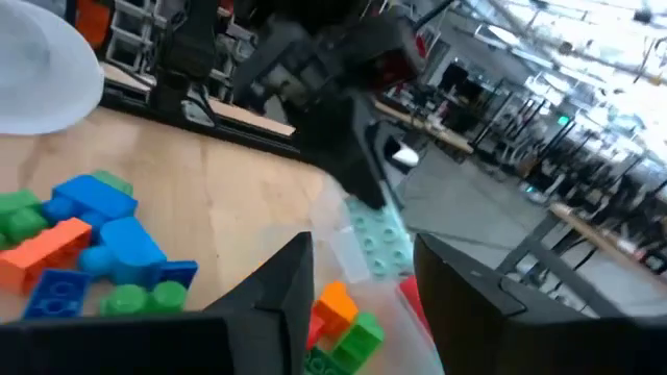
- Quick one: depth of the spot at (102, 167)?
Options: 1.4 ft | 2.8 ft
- 1.4 ft
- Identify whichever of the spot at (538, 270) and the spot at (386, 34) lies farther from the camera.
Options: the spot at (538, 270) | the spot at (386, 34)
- the spot at (538, 270)
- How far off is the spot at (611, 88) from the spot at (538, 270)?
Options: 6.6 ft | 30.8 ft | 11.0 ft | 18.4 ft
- 11.0 ft
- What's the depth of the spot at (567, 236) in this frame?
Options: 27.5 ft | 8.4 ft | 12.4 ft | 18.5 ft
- 8.4 ft
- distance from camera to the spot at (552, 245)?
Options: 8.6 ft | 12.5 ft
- 8.6 ft
